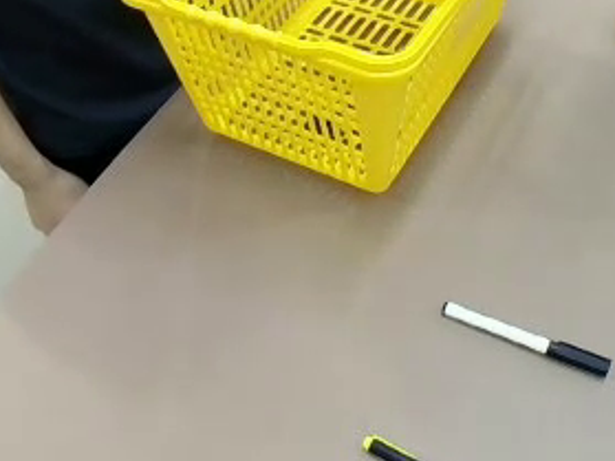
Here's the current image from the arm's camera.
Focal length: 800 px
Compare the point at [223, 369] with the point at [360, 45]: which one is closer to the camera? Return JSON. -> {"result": "point at [223, 369]"}
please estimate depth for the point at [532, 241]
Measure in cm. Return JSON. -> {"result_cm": 64.6}
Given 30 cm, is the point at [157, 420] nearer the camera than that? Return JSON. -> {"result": false}
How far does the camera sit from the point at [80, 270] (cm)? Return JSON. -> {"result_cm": 66.9}
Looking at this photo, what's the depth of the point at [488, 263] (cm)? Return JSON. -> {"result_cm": 63.6}
